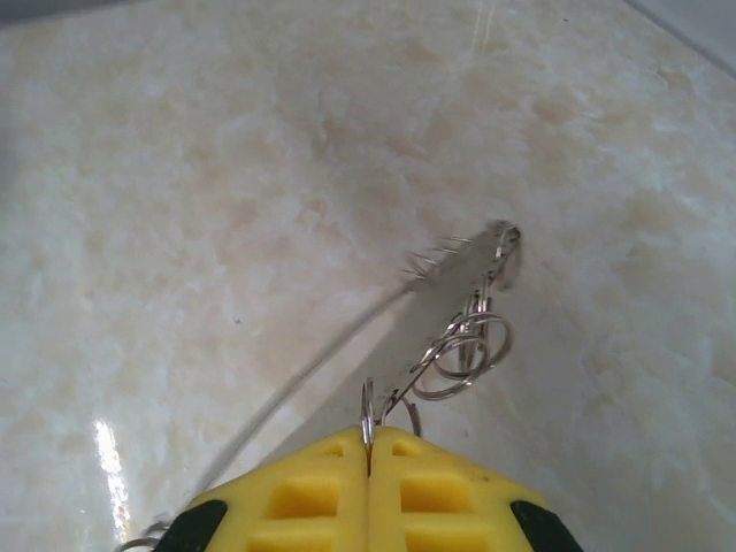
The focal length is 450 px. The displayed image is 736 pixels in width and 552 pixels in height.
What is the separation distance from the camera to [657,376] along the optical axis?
11.26 inches

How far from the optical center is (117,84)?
0.43 m

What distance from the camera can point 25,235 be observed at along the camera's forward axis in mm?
336

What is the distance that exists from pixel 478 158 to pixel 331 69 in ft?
0.59

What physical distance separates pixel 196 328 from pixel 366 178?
6.93 inches

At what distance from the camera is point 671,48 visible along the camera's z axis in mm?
474

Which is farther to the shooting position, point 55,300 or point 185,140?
point 185,140

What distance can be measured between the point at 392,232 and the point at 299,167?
10.1cm

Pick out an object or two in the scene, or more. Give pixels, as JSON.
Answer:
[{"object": "small split ring", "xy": [415, 419]}]

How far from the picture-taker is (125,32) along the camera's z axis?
0.48 metres

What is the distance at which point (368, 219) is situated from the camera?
0.35 metres

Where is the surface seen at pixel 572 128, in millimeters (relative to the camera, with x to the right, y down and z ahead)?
(184, -138, 406)

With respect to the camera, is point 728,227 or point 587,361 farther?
point 728,227

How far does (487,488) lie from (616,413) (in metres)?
0.25

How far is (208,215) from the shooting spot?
34.9 cm

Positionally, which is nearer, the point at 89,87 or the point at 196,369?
the point at 196,369

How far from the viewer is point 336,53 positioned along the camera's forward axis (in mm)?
462

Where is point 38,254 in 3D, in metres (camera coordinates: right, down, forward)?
(-0.241, -0.019, 0.327)
